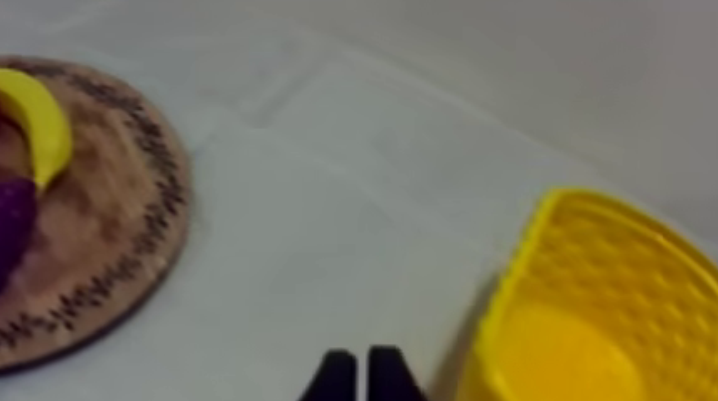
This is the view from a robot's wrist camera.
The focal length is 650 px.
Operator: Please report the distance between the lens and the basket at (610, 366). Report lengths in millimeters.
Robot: Somewhere near 436 millimeters.
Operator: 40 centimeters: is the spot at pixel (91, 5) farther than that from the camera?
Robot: Yes.
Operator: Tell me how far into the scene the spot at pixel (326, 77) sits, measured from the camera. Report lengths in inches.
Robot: Depth: 24.1 inches.
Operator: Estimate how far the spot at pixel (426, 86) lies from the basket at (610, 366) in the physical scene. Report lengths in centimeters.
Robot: Roughly 33.8 centimeters.
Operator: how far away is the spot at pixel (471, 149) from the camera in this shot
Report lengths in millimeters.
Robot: Close to 594 millimeters.
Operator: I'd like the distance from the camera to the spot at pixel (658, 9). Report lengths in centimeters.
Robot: Depth: 53.1 centimeters.
